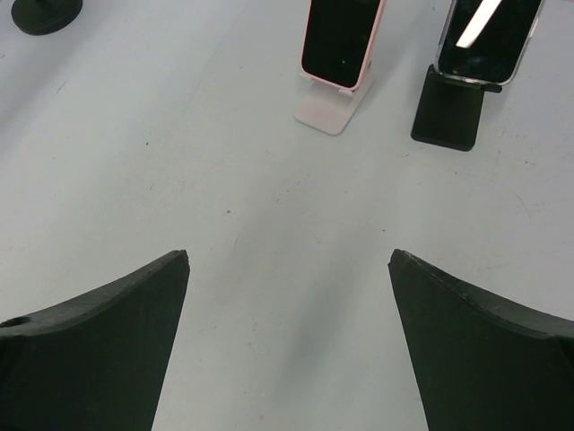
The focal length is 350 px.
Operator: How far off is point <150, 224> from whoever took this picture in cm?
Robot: 40 centimeters
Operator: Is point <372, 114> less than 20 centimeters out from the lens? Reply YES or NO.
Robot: NO
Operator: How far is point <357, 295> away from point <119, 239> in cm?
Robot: 27 centimeters
